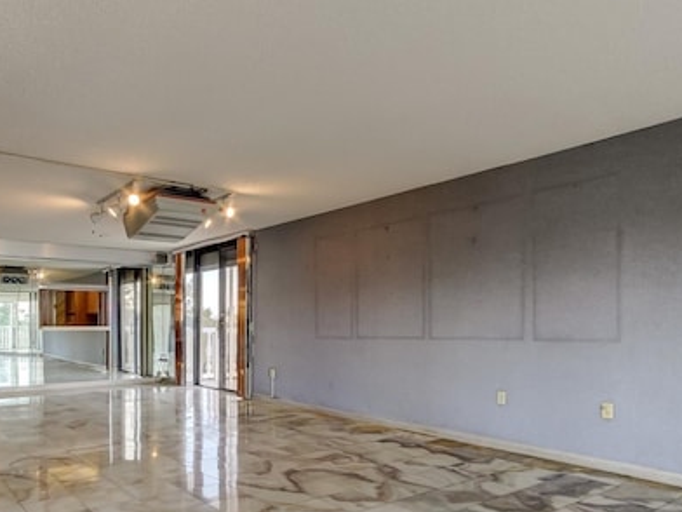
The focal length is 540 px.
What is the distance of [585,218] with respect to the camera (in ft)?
16.4

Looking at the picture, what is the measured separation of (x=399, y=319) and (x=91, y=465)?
3.68 metres

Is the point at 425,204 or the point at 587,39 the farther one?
the point at 425,204

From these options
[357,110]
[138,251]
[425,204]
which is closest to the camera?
[357,110]

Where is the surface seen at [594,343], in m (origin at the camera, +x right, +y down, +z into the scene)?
(2.09, 0.76, 4.87)

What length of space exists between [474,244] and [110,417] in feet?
16.2

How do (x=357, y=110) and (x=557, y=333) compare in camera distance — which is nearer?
(x=357, y=110)

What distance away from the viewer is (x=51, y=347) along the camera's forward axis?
1581 cm

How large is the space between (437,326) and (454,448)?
129cm

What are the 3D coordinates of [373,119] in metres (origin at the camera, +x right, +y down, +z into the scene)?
(0.21, -0.99, 4.08)

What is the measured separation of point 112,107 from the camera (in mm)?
3561

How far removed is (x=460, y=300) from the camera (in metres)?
5.82

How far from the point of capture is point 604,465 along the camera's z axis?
471 cm

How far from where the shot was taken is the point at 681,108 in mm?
4333

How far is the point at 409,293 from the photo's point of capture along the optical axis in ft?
20.7

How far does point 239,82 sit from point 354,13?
96 centimetres

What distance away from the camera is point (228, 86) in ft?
11.1

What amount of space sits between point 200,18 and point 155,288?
30.6ft

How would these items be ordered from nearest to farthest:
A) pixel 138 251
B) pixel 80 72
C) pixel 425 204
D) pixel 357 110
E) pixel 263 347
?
pixel 80 72
pixel 357 110
pixel 425 204
pixel 263 347
pixel 138 251

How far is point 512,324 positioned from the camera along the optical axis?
5409 millimetres

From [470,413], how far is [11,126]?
16.3 feet

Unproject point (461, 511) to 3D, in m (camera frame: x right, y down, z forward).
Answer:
(0.77, 1.68, 3.58)

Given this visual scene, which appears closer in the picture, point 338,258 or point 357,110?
point 357,110
